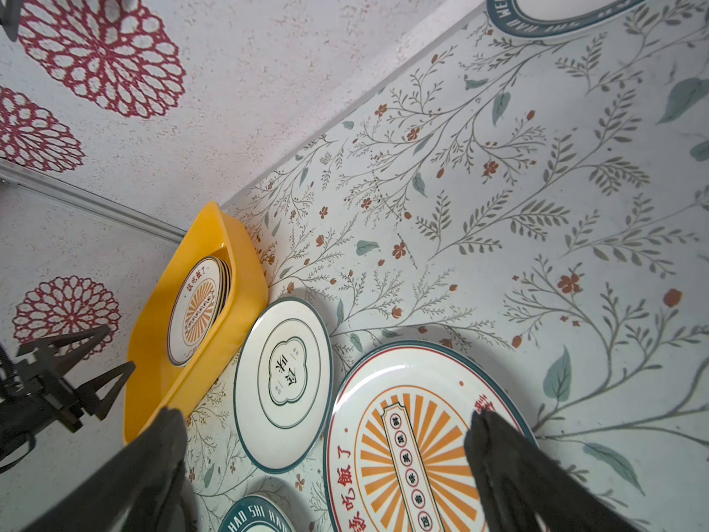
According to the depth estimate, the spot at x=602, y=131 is 23.2 centimeters from the camera.
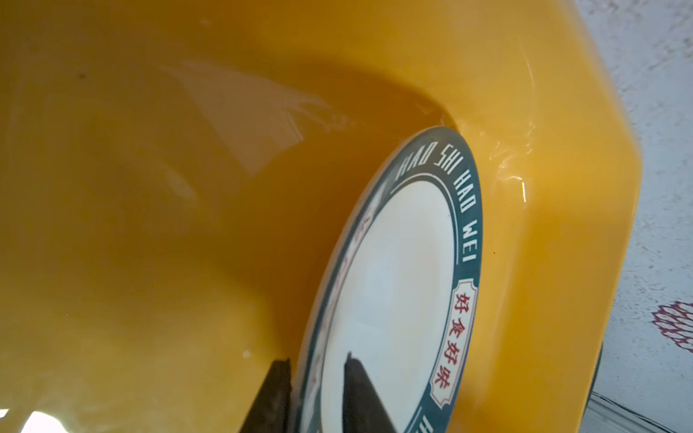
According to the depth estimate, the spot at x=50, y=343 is 7.7 centimeters from the camera.
